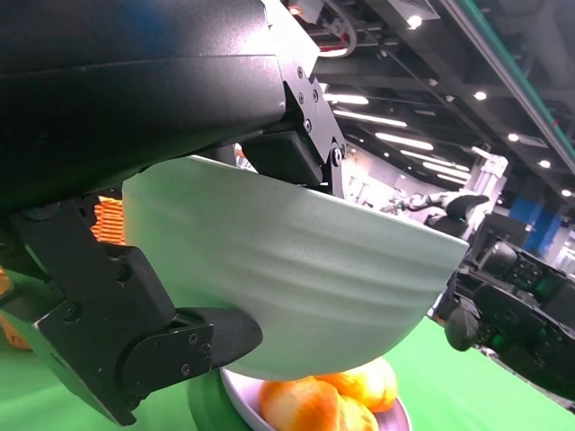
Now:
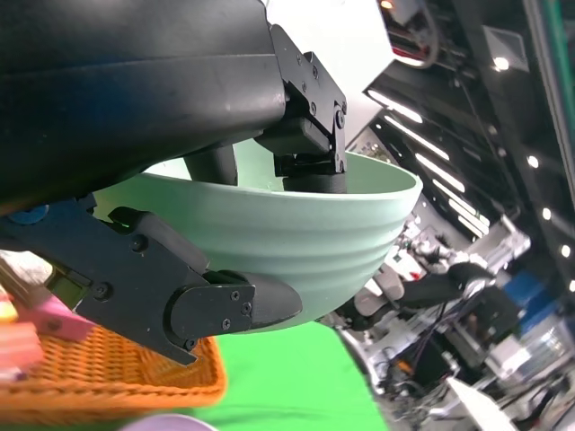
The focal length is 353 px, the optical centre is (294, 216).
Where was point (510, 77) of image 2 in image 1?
[427, 29]
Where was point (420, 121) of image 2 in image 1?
[367, 102]
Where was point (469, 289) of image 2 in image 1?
[472, 221]
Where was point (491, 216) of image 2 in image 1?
[467, 162]
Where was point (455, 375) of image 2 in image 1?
hidden
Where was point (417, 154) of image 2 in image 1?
[376, 134]
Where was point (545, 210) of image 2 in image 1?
[511, 135]
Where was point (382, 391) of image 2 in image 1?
hidden
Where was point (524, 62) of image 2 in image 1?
[432, 11]
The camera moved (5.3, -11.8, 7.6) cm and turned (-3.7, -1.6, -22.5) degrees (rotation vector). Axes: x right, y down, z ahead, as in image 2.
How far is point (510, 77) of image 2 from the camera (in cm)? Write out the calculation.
In image 1: (427, 29)
Lens distortion: small
Without the rotation = (427, 29) rotated by (3.7, 1.6, 22.5) degrees = (512, 68)
Shift in y = 68 - 77 = -9 px, too small to triangulate
Depth ~ 398.5 cm
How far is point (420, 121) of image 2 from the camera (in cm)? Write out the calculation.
In image 1: (367, 102)
Lens distortion: small
Without the rotation = (367, 102) rotated by (3.7, 1.6, 22.5) degrees = (422, 116)
Shift in y = 116 - 121 = -5 px, too small to triangulate
Depth ~ 615.4 cm
